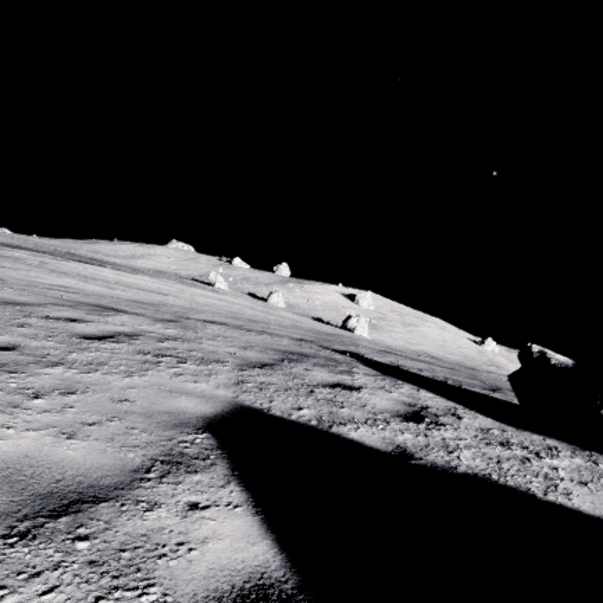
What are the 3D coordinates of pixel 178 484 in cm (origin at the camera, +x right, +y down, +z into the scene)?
(-73, 109, 249)

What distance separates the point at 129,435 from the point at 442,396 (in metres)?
4.92

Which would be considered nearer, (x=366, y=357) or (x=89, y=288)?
(x=366, y=357)

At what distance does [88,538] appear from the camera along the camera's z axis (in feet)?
6.06

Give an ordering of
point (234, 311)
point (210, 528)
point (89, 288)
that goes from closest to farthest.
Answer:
point (210, 528), point (89, 288), point (234, 311)

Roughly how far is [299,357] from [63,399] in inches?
165

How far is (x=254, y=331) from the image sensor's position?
9.86 meters

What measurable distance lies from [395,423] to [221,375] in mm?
2022

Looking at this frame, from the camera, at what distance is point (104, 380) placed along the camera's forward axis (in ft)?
13.4

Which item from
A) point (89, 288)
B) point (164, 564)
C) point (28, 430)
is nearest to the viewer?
point (164, 564)

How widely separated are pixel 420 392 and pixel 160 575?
5.36 meters

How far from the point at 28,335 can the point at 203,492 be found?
3839mm

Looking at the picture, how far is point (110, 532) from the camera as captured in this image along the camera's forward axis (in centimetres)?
192

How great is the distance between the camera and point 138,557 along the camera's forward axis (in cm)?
180

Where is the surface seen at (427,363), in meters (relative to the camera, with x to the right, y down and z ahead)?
(3.61, 1.88, 13.10)

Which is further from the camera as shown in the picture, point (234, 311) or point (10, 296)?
point (234, 311)

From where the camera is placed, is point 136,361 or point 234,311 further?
point 234,311

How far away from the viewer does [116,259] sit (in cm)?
7026

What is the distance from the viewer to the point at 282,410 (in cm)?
428

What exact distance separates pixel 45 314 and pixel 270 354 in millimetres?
3436

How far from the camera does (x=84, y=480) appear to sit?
90.9 inches

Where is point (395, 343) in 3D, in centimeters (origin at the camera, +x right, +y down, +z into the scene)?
(1074, 526, 5244)

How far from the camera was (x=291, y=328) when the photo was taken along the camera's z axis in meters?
13.6
